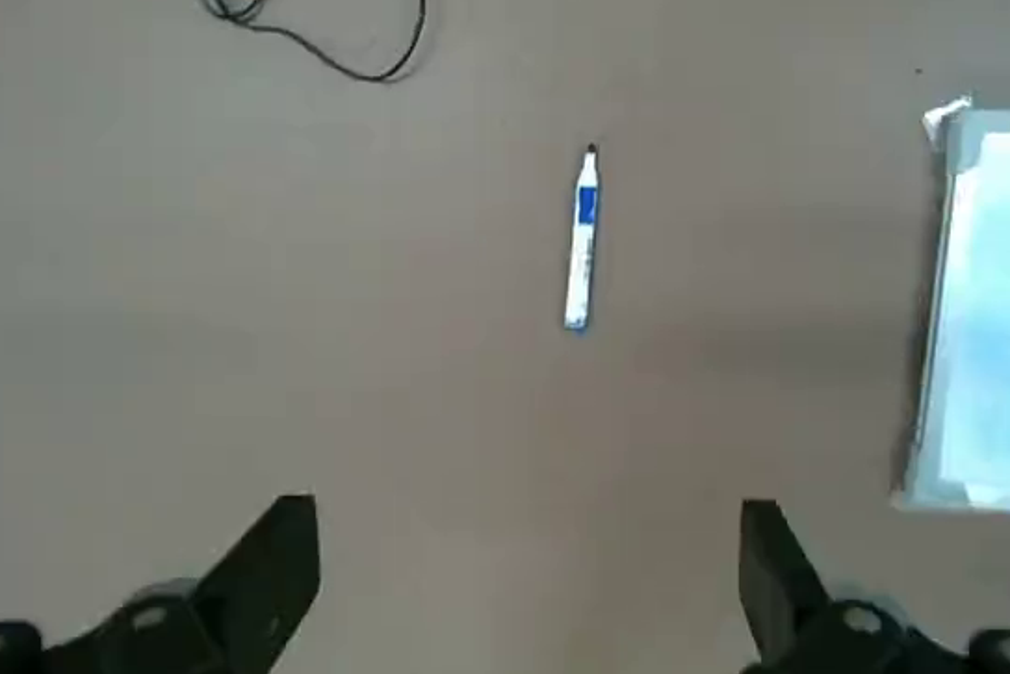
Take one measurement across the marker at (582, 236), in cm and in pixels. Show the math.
Physical size ~ 13.8 cm
Opposite edges: (575, 329), (591, 144)
Apparent size = sqrt((591 - 575)**2 + (329 - 144)**2) = 186 px
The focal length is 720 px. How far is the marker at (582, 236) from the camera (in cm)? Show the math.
Depth = focal length * physical size / apparent size = 720 * 13.8 / 186 = 53.4 cm
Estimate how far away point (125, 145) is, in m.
0.543
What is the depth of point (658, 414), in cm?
55.7
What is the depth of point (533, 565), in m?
0.580
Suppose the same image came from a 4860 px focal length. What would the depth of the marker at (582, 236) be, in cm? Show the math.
Depth = focal length * physical size / apparent size = 4860 * 13.8 / 186 = 360.6 cm
